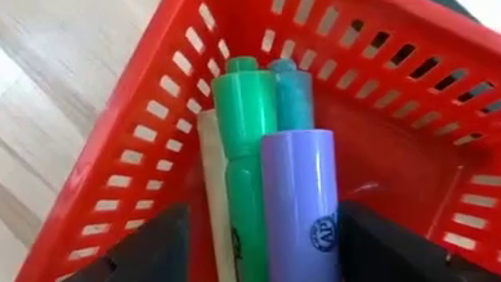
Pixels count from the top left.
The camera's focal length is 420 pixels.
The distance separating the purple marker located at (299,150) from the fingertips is 0.9in.
